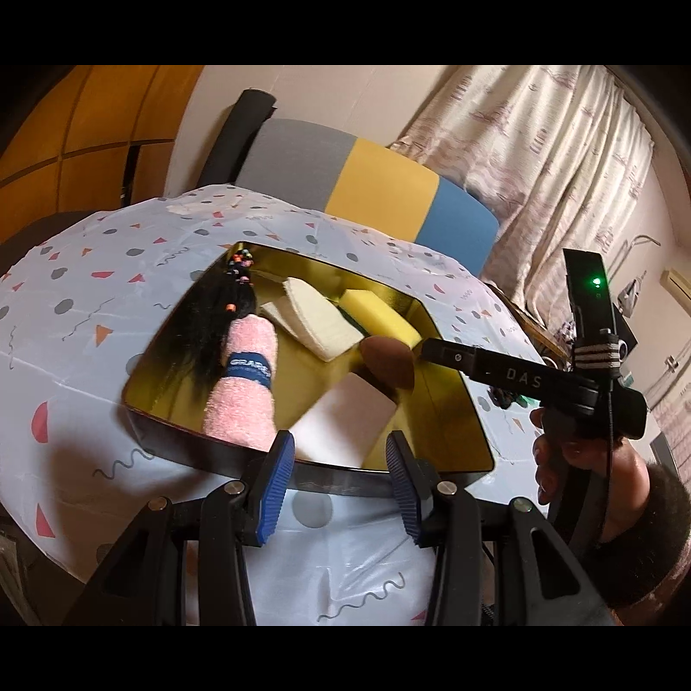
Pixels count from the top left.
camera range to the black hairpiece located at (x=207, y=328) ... 185 mm
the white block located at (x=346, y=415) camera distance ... 210 mm
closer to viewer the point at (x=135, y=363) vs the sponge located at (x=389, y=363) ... the point at (x=135, y=363)
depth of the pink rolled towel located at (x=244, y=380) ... 169 mm
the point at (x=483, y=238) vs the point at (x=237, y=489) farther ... the point at (x=483, y=238)
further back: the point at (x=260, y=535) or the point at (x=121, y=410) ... the point at (x=121, y=410)
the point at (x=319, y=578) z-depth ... 131 mm
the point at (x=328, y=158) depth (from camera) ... 789 mm
